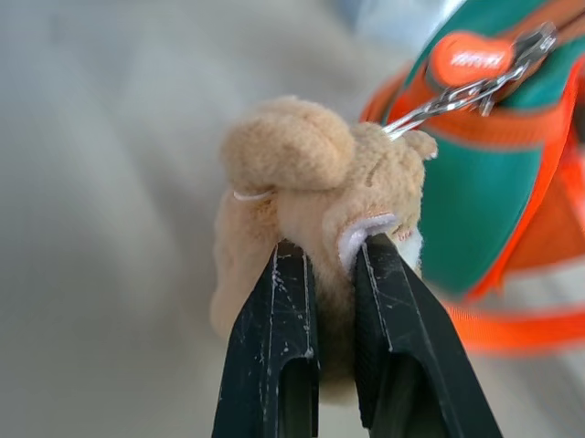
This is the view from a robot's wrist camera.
Depth to the point at (295, 111), please.
Options: 142 mm | 89 mm
89 mm
Give the 3D distance separating the plush seen at (311, 210) and the point at (345, 149).
Options: 55 mm | 98 mm | 17 mm | 31 mm
17 mm
Determine the additional camera distance of the point at (143, 273) over the point at (306, 248).
Options: 48 mm | 77 mm
48 mm
The point at (299, 274) nearer to the lens than the point at (161, 128)?
Options: No | Yes
Yes
how far away is the plush seen at (311, 210) from the camera in this shot
Options: 50 mm | 85 mm
85 mm
Find the depth of the point at (407, 205).
Options: 201 mm | 132 mm | 86 mm
86 mm
Is the point at (345, 149) more than 40 mm from where the picture was taken?
Options: No | Yes
Yes
